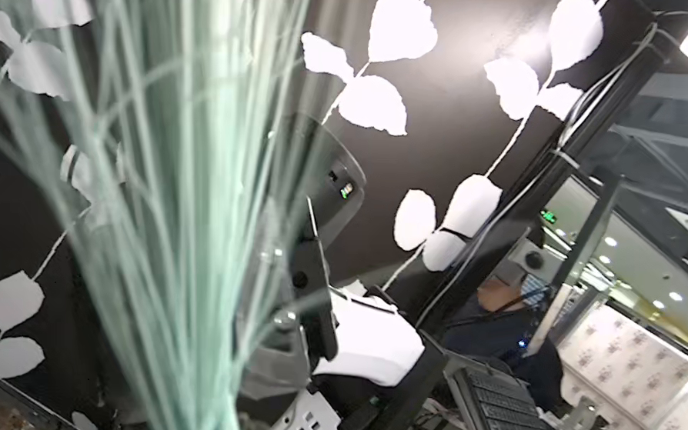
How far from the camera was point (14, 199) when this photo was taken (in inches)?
26.14

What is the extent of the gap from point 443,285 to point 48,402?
0.629 metres

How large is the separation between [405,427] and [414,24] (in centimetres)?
48.1

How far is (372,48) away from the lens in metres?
0.741

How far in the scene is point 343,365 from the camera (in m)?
0.435

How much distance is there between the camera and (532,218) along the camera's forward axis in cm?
85.0

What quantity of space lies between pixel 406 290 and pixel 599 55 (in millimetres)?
410

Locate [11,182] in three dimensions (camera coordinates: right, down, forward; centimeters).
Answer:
(-47.5, -4.0, 65.7)

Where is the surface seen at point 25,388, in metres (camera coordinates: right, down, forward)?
(-0.491, 0.257, 0.738)

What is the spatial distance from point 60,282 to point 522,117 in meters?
0.712

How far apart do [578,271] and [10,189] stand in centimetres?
76.8

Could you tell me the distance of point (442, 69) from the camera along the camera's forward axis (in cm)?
77.2

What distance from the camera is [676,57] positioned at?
0.770 meters

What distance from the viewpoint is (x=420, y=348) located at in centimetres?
51.9

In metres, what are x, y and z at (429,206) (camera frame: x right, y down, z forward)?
(0.113, -0.016, 0.816)

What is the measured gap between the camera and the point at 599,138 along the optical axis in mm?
837

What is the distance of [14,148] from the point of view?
0.646 meters

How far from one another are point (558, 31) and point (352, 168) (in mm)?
621
